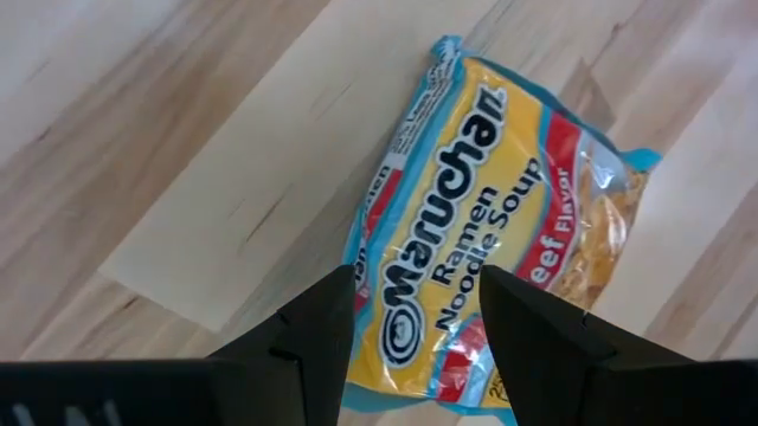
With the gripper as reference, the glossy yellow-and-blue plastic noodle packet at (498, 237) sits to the right.
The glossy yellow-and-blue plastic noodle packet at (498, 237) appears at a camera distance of 5.3 inches.
